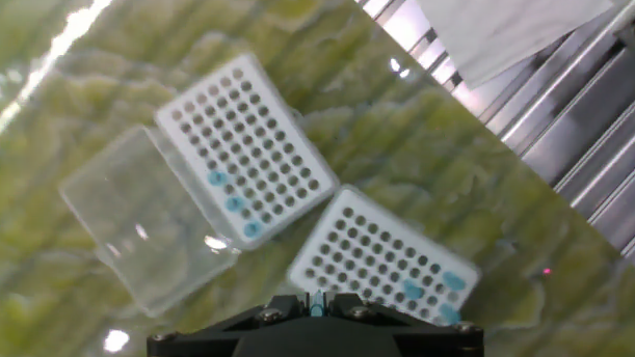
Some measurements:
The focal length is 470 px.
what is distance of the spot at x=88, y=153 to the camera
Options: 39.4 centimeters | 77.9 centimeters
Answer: 39.4 centimeters
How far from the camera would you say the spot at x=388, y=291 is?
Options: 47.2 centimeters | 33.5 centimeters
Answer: 33.5 centimeters
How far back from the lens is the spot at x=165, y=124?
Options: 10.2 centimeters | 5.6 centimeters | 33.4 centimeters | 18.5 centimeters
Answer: 33.4 centimeters
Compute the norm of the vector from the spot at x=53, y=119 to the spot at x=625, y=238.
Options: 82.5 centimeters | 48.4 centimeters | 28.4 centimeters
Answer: 48.4 centimeters
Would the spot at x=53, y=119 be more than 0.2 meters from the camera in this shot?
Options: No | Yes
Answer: Yes
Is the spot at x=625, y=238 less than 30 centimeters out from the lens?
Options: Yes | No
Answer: No
